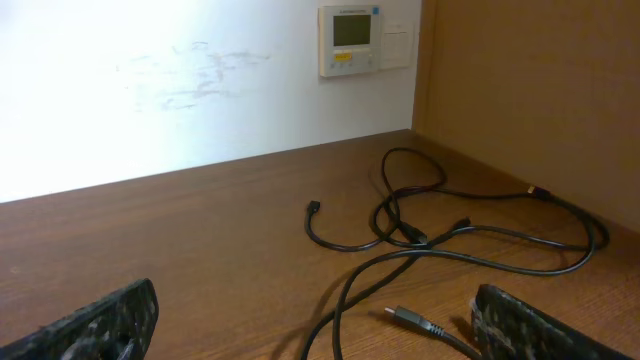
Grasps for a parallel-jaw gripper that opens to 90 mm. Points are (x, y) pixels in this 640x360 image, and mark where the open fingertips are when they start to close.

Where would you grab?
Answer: [[410, 337], [419, 310]]

